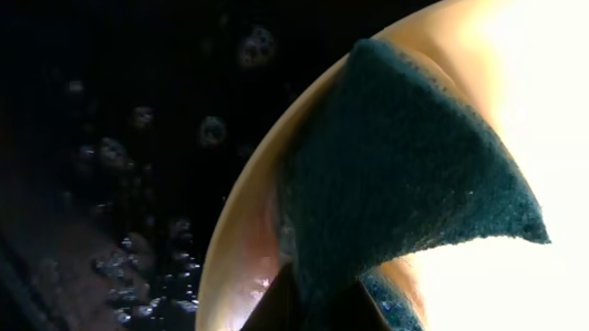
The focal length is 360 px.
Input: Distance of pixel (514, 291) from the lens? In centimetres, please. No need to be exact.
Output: 11
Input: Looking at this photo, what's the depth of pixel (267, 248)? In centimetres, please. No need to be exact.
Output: 10
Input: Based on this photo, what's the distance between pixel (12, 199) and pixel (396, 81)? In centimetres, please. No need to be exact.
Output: 10
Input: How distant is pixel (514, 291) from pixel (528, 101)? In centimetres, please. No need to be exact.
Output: 6
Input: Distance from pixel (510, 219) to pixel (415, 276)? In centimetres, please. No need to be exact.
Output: 3
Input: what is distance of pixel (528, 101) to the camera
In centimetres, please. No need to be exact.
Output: 10
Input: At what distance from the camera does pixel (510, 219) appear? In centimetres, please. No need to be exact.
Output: 10
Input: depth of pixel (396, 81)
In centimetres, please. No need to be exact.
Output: 9
